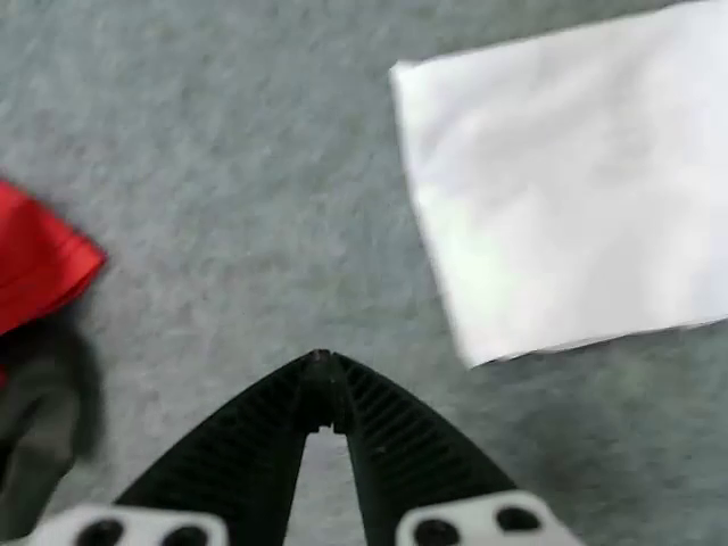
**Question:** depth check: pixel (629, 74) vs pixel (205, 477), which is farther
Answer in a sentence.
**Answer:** The more distant is pixel (629, 74).

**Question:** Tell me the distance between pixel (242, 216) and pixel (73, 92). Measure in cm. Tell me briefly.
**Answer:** Roughly 9.8 centimeters in a straight line.

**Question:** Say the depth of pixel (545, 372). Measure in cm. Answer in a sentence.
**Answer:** Its depth is about 25.3 centimeters.

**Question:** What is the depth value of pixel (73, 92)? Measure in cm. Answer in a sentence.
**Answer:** It's 24.5 centimeters away.

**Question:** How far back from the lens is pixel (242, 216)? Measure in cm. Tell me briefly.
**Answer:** About 24.9 centimeters from the camera.

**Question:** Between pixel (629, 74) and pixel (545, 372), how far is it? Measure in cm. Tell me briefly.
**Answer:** Around 14.6 centimeters.

